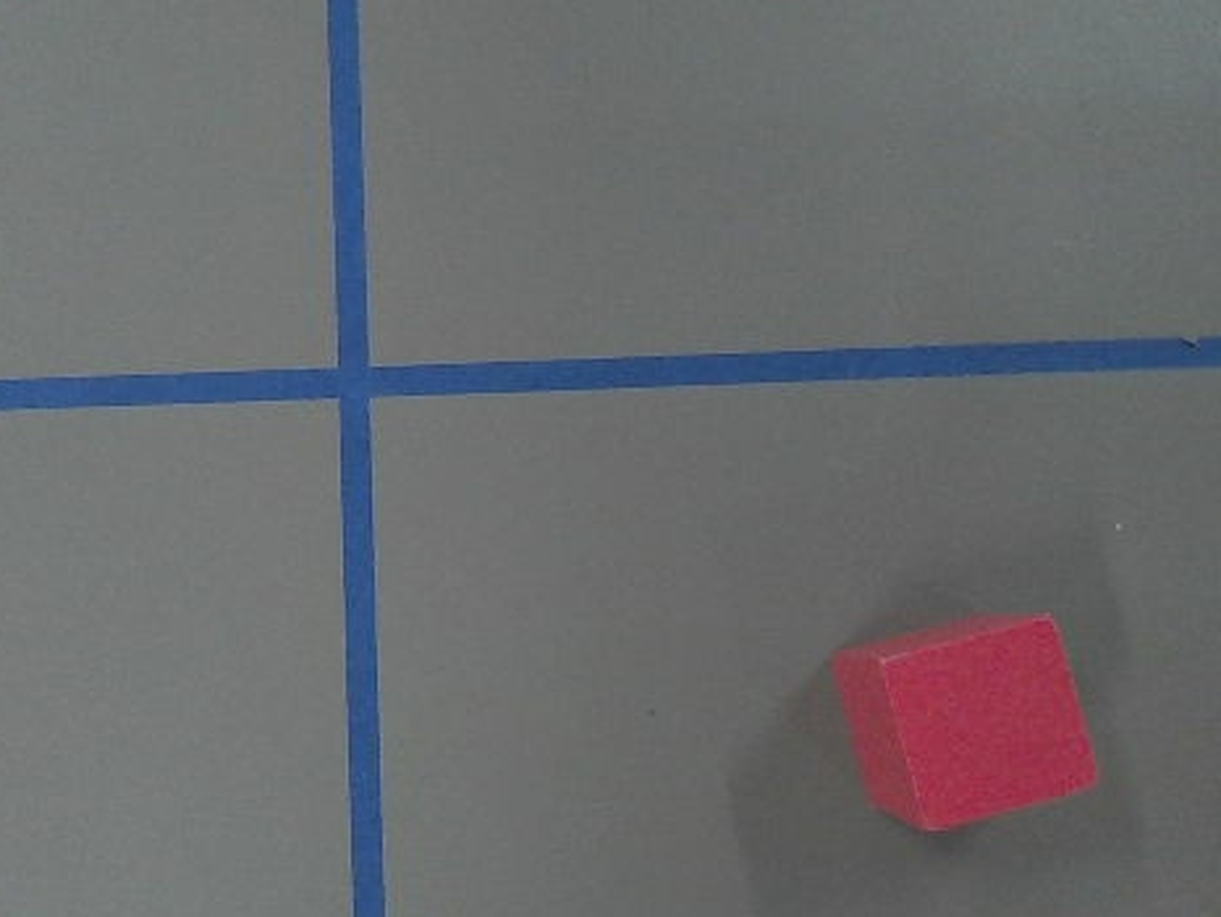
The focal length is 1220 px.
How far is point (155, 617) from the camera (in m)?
0.392
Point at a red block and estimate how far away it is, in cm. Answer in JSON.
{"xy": [965, 711], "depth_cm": 33.7}
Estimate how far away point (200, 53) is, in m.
0.398
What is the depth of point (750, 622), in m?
0.389
